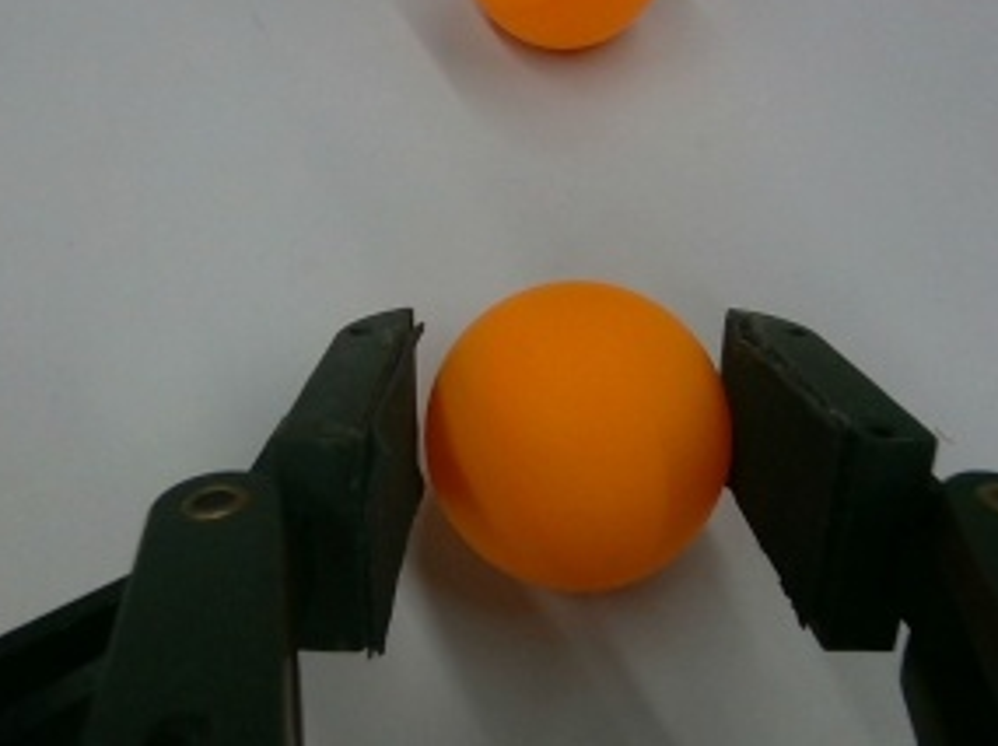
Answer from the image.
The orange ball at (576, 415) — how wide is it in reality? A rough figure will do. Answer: ~34 millimetres
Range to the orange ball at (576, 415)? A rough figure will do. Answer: ~78 millimetres
